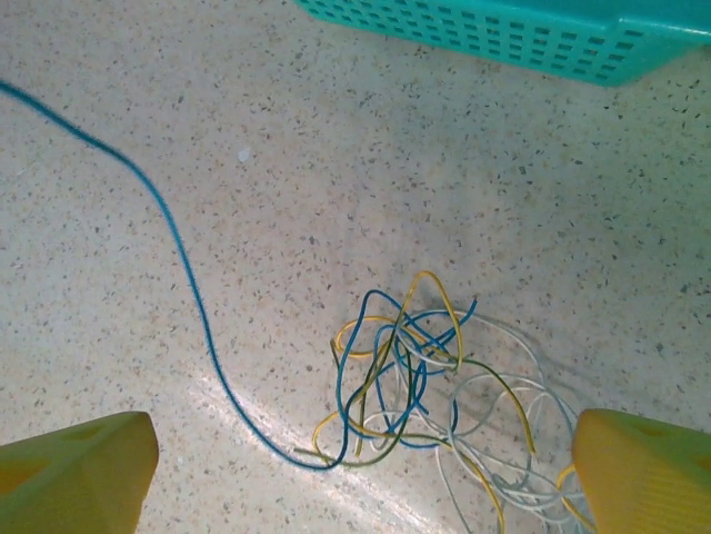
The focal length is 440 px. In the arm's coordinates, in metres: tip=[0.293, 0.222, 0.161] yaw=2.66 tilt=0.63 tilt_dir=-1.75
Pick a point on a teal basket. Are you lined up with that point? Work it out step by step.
Teal basket: pixel (522, 31)
Spot straight below the gripper: (420, 370)
Gap right in the image ≈ 0.052 m
Gap up in the image ≈ 0.147 m
Image right, in the arm's axes = (cos(yaw), sin(yaw)) = (cos(2.66), sin(2.66)) = (-0.886, 0.463)
Image up, in the arm's axes = (-sin(yaw), cos(yaw)) = (-0.463, -0.886)
Move = gap right · image right + gap up · image up = 0.052 · (-0.886, 0.463) + 0.147 · (-0.463, -0.886) = (-0.114, -0.106) m
Goal = tip + move = (0.293, 0.222) + (-0.114, -0.106) = (0.179, 0.116) m
Distance to move = √((-0.114)² + (-0.106)²) = 0.156 m
Lined up (within 0.02 m)? 0.156 ≥ 0.02, so no
